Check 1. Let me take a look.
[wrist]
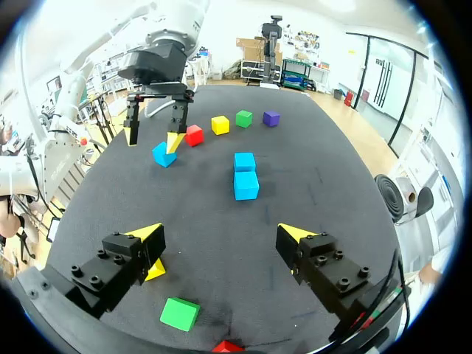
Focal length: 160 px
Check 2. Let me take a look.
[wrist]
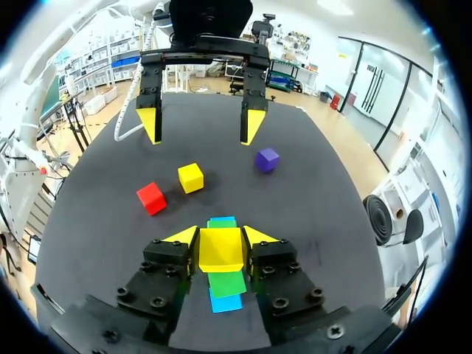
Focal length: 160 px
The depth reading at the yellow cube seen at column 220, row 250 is 4 inches.
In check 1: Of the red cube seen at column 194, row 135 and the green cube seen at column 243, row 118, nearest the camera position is the red cube.
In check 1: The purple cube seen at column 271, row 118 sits 14 inches from the camera.
